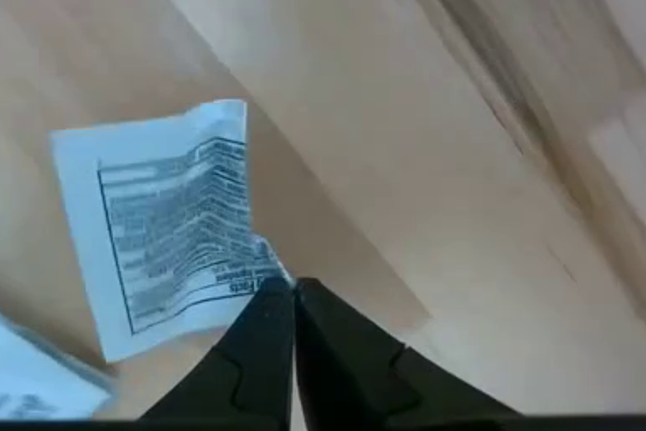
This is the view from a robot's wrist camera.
Give me the width of the white packet near <177, 261>, please. (in cm) 3.7
The white packet near <177, 261> is how far from the camera in cm? 11.5
